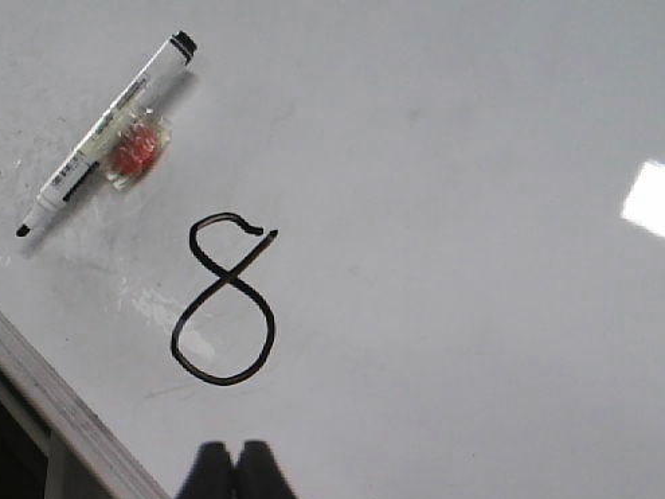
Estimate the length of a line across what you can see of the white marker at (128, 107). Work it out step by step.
Actual size ≈ 14.3 cm
Endpoints: (20, 235), (189, 37)
Size in pixels = sqrt((189 - 20)^2 + (235 - 37)^2) = 260 px
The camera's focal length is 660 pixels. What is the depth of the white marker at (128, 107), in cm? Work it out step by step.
Distance = focal length * actual size / size in pixels = 660 * 14.3 / 260 = 36.3 cm
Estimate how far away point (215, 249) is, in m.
0.322
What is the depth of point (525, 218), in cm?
26.5
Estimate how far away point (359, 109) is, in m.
0.311
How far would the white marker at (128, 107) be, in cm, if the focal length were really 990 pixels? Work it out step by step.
Distance = focal length * actual size / size in pixels = 990 * 14.3 / 260 = 54.5 cm
